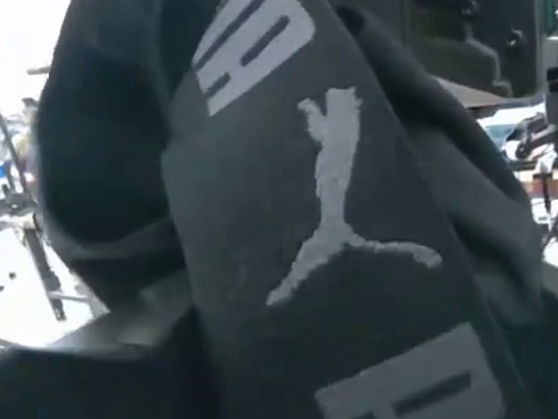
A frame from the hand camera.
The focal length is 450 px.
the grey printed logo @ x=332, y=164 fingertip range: 4.6 centimetres.
